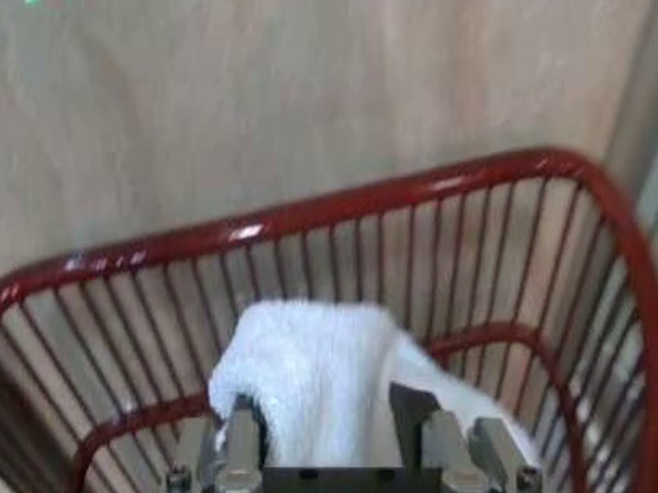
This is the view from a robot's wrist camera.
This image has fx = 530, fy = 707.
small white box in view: no
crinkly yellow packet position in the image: not in this picture
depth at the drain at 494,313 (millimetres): not in this picture
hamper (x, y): 271,231
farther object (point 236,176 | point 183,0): point 236,176
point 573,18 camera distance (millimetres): 299
